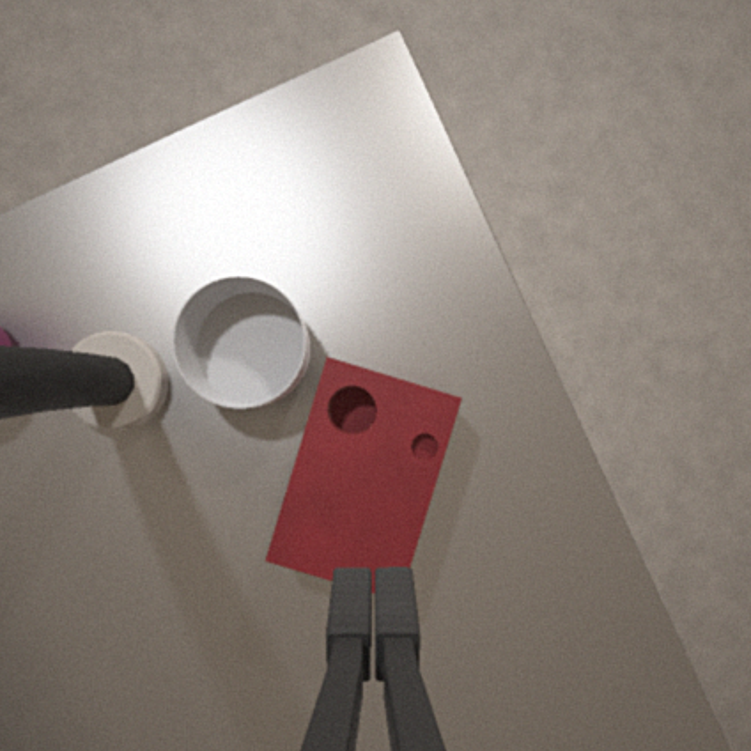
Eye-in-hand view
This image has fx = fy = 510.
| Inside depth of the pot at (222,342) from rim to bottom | 5.2 cm |
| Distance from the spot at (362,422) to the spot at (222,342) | 15.3 cm |
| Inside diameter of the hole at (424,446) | 2.2 cm |
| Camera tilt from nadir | 3 deg |
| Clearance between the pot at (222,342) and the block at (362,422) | 1.9 cm |
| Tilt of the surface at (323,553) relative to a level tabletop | 0 deg |
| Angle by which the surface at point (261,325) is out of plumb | 90 deg |
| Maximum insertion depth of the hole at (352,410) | 3.2 cm |
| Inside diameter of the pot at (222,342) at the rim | 10.8 cm |
